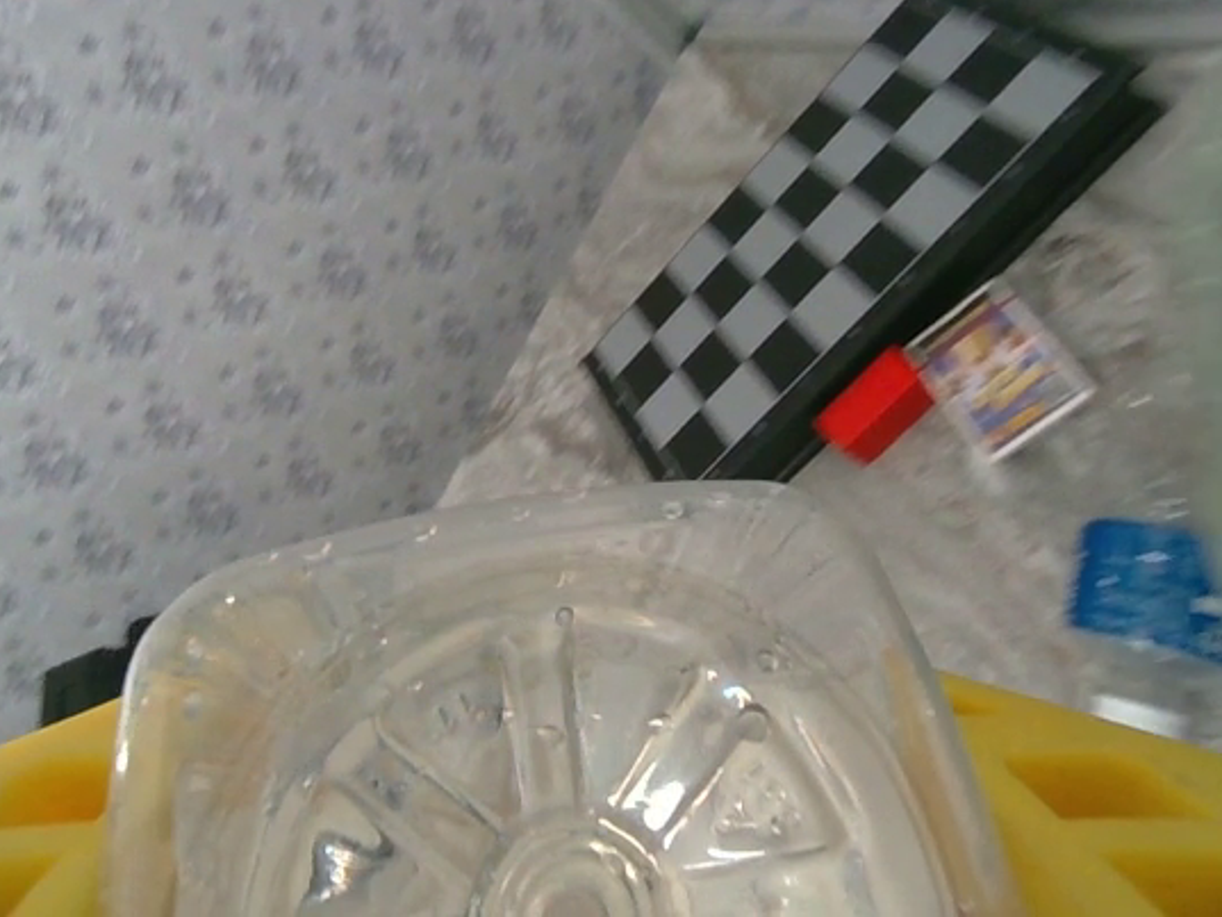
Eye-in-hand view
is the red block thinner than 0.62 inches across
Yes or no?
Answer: no
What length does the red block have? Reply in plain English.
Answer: A ruler laid along the red block would read about 2.4 inches.
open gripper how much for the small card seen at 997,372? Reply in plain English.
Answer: For the small card seen at 997,372, the width is 2.5 inches.
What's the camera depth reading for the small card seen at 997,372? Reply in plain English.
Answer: By my estimate, the small card seen at 997,372 is 18.2 inches from the camera.
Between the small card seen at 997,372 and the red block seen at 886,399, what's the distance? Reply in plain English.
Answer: The 3D distance between the small card seen at 997,372 and the red block seen at 886,399 comes to 2.3 inches.
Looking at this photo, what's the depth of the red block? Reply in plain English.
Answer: The distance from the camera to the red block is 19.3 inches.
